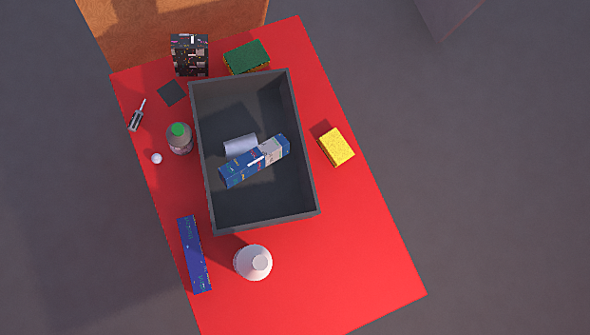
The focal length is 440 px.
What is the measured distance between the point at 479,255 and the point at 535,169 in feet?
1.634

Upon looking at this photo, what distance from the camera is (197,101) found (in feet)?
3.912

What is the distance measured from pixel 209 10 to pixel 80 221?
970mm

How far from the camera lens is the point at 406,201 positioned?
1978 mm

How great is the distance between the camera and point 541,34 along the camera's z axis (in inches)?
90.02

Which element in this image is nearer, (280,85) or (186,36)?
(186,36)

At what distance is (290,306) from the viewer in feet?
3.717

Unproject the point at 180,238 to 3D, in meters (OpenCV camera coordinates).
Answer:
(-0.281, 0.173, 1.078)

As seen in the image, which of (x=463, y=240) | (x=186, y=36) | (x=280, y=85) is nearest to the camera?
(x=186, y=36)

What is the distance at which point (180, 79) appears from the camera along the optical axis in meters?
1.199

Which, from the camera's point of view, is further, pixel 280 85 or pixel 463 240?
pixel 463 240

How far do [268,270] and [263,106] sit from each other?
0.478 m

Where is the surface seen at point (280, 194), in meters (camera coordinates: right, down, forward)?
(-0.040, 0.071, 1.183)

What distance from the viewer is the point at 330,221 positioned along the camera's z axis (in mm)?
1196

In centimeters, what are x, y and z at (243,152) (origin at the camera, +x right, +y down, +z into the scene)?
(-13.1, -3.8, 111.4)

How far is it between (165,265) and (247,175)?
85.4 cm

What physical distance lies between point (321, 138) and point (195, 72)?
38.8 centimetres

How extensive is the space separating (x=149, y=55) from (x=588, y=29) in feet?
7.169

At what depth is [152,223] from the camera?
1764 mm

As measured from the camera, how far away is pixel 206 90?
1.142 meters

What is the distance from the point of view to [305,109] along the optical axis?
4.092 ft

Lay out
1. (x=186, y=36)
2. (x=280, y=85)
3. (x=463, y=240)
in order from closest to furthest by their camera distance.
(x=186, y=36)
(x=280, y=85)
(x=463, y=240)
